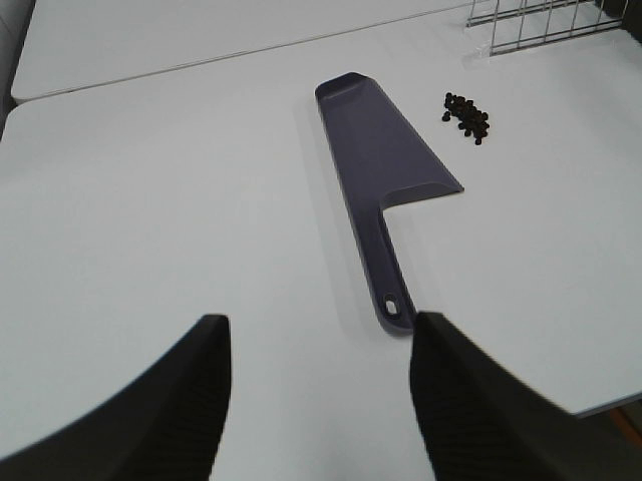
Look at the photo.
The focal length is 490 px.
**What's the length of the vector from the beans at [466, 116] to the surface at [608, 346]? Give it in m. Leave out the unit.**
0.288

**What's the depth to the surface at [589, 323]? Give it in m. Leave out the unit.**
0.391

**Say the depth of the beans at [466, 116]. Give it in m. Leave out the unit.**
0.565

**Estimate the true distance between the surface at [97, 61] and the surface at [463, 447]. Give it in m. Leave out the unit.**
0.780

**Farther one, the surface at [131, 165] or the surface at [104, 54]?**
surface at [104, 54]

